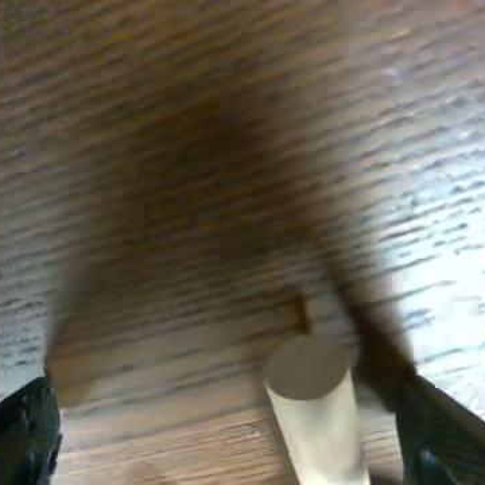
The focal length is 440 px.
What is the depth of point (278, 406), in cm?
8.3
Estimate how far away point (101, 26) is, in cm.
6.4
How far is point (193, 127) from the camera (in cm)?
7.1
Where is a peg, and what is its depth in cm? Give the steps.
Pixel: (318, 403)
Opposite edges: (276, 418), (356, 406)
Apparent span = √((356 − 276)² + (418 − 406)²) = 81 px
Physical span ≈ 1.5 cm
Depth = focal length × physical span / apparent span = 440 × 1.5 / 81 = 8.1 cm
